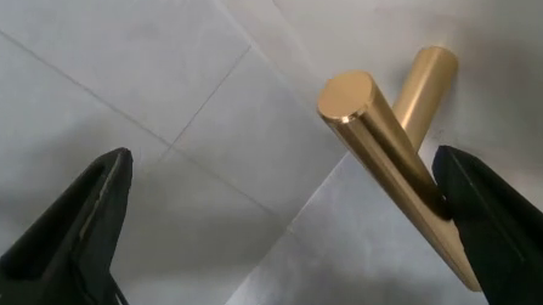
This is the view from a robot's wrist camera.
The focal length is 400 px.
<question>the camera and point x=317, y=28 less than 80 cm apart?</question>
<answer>yes</answer>
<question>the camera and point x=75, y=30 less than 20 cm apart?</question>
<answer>no</answer>
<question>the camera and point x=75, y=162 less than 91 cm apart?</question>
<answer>yes</answer>
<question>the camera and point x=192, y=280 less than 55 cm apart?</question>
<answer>no</answer>
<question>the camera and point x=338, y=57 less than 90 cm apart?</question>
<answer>yes</answer>
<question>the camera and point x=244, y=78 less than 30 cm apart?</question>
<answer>no</answer>
